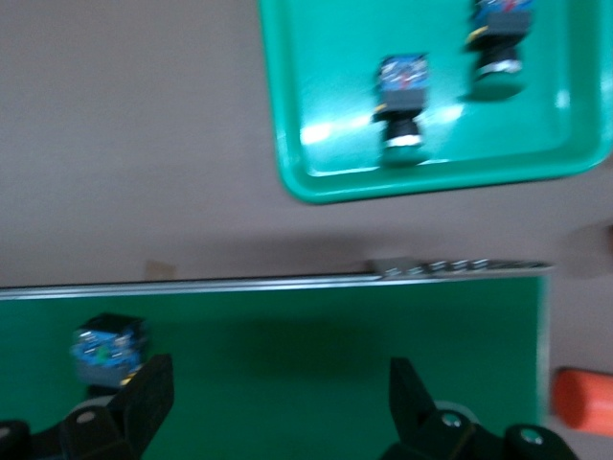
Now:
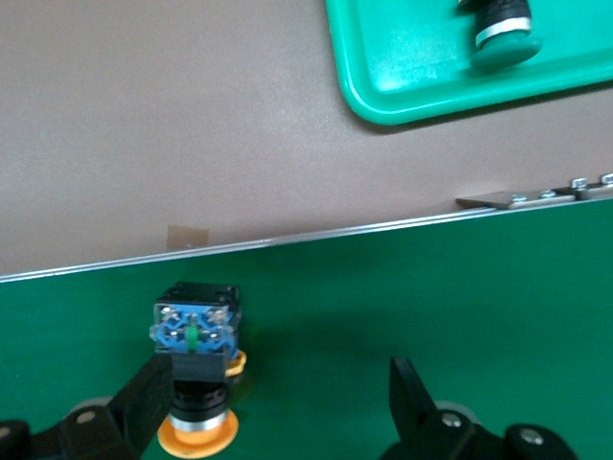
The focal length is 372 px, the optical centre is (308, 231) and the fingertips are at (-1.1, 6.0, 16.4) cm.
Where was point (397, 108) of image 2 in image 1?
[322, 191]
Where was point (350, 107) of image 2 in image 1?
[287, 186]
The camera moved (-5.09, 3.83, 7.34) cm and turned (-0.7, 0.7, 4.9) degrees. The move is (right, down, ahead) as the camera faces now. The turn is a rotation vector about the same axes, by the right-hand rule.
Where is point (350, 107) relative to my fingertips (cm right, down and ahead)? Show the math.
Same point in image 1: (287, 186)
Lens distortion: small
Without the rotation = (287, 186) rotated by (0.7, -0.7, -4.9) degrees = (278, 184)
Parallax in y = 184 - 107 = 77 px
Pixels from centre = 184 - 231 = -47 px
Depth = (focal length * move down - pixels from centre * move ahead) / parallax = (372 * 3.83 - (-47) * 7.34) / 77 = (1424.76 - (-344.98)) / 77 = 1769.74 / 77 = 23.0 cm
Right of the camera = (x - centre x) * depth / focal length = (350 - 308) * 23.0 / 372 = 2.6 cm
Down from the camera = (y - centre y) * depth / focal length = (107 - 231) * 23.0 / 372 = -7.7 cm
Offset = (right, down, depth) - fingertips = (2.6, -7.7, 23.0) - (-1.1, 6.0, 16.4) = (3.7, -13.7, 6.6) cm
If I closed now, would that point be between the fingertips? no
